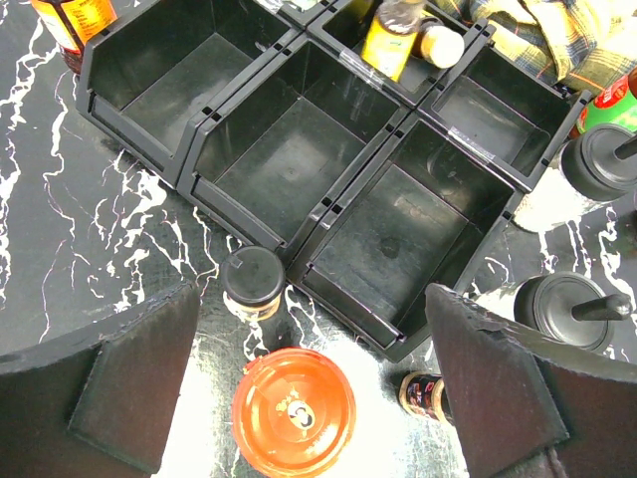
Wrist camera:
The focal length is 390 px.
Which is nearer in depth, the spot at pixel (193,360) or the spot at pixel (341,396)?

The spot at pixel (341,396), by the look of it.

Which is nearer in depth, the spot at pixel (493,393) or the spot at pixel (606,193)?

The spot at pixel (493,393), by the look of it.

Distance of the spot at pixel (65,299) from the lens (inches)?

It's roughly 12.9 inches from the lens.

